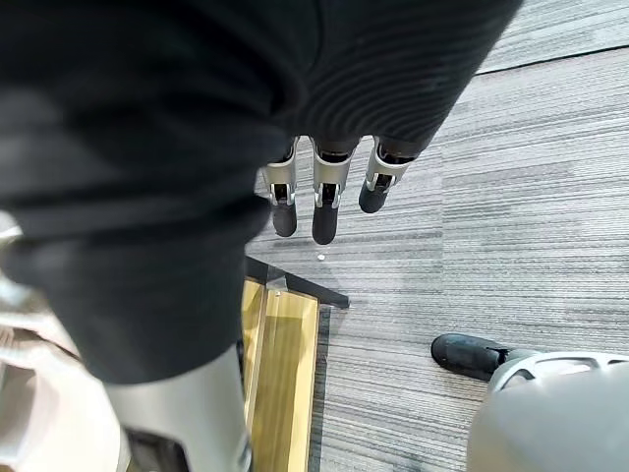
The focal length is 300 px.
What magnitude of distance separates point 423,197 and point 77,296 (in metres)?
0.636

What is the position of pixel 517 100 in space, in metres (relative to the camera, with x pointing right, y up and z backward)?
(0.406, 0.278, -0.569)

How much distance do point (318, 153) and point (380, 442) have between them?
0.583 metres

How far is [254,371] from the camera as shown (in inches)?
15.28

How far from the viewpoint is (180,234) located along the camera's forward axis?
0.147ft

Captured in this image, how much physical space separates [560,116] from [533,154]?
82 millimetres

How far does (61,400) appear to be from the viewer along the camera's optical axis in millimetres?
222

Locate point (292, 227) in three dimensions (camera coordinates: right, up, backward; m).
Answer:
(-0.008, 0.010, -0.168)

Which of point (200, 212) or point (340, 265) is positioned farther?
point (340, 265)

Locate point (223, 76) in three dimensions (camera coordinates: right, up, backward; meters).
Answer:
(-0.011, 0.022, -0.039)

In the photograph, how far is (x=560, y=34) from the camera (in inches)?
21.96

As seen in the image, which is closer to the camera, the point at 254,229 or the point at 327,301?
the point at 254,229

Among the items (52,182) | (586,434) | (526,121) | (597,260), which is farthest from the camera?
(526,121)

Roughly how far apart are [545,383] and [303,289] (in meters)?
0.344

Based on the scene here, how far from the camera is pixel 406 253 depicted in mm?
595

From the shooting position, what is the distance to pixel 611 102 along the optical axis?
1.615 feet

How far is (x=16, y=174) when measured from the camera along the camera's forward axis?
0.036 meters

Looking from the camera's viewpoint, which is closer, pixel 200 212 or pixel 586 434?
pixel 200 212

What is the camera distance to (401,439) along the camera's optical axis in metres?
0.519

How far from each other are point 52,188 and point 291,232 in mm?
136

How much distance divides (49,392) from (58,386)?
1.3cm

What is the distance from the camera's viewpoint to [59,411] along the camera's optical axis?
221mm

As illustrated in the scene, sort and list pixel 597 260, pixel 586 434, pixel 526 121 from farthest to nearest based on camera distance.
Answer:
pixel 526 121
pixel 597 260
pixel 586 434
